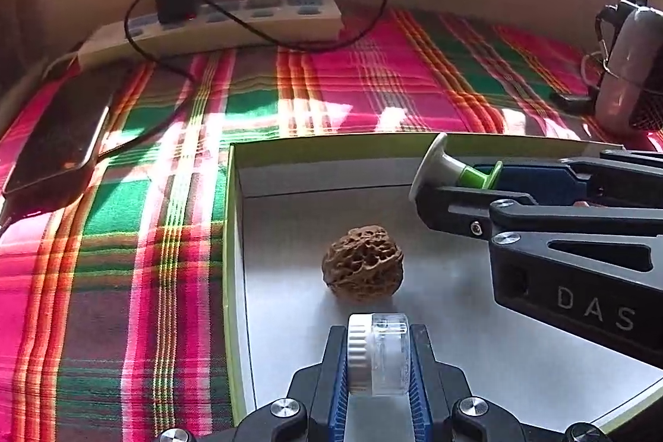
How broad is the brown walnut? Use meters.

0.030 m

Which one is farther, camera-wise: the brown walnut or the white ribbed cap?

That's the brown walnut.

